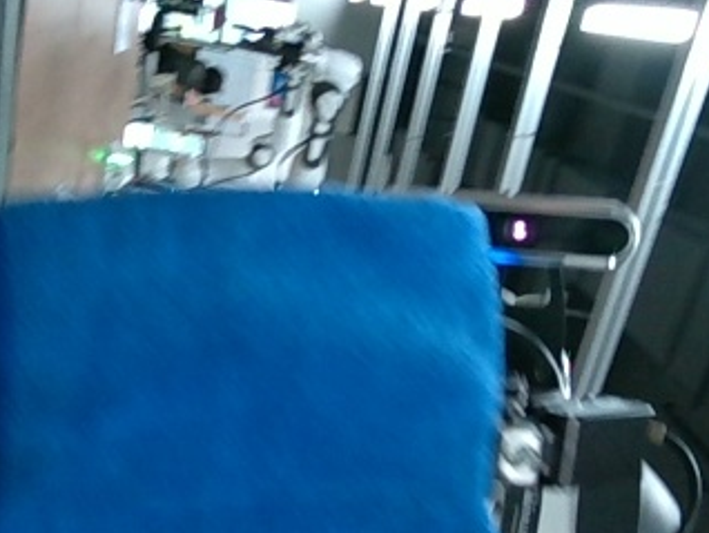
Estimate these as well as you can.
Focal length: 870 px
The towel @ (x=230, y=471) and the point at (x=3, y=7): which is further from the camera? the point at (x=3, y=7)
Tell me the distance from the viewpoint to the point at (x=152, y=295). Measure in cm. 16.8 cm
What is the distance between the camera and the point at (x=237, y=241) in cm? 17.5 cm
Need depth of the point at (x=627, y=440) from the camera. Measure in cm. 35.8 cm
How far is the point at (x=694, y=70) from me, looking through this camera in cm? 134.0 cm
